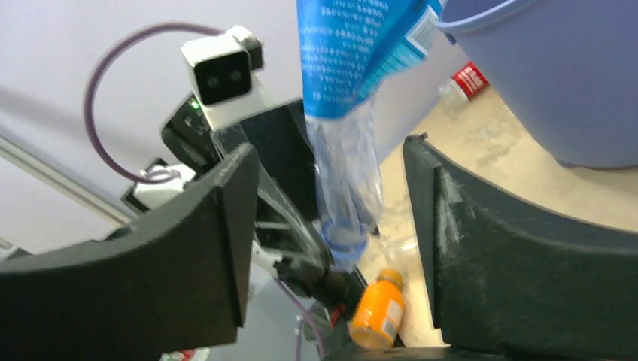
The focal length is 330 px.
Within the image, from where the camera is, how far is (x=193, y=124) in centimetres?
31.3

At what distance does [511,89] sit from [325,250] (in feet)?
0.856

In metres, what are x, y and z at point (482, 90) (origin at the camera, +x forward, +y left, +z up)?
(0.752, -0.365, 0.219)

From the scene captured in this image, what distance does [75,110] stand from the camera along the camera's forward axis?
2.257ft

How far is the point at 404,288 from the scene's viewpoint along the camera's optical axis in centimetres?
49.3

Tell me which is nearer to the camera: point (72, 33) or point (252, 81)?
point (252, 81)

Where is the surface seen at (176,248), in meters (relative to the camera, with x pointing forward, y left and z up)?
(0.078, 0.036, -0.015)

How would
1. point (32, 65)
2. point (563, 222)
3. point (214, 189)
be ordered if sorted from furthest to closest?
1. point (32, 65)
2. point (214, 189)
3. point (563, 222)

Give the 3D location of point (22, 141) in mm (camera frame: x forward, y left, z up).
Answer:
(680, 638, 93)

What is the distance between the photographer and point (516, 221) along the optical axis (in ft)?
0.210

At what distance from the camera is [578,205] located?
15.89 inches

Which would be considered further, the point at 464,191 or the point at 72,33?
the point at 72,33

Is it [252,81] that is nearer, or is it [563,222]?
[563,222]

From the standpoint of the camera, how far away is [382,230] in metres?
0.659

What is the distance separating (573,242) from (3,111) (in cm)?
93.8

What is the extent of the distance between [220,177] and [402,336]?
1.406 ft

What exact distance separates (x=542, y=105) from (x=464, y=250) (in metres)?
0.317

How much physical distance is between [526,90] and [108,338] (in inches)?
14.59

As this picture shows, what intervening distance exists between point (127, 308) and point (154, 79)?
0.753 m

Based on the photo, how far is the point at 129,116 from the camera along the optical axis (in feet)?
2.303

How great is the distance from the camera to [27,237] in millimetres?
744

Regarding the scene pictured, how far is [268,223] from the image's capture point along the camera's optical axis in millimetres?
254

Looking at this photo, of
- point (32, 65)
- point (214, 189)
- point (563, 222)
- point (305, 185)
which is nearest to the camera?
point (563, 222)
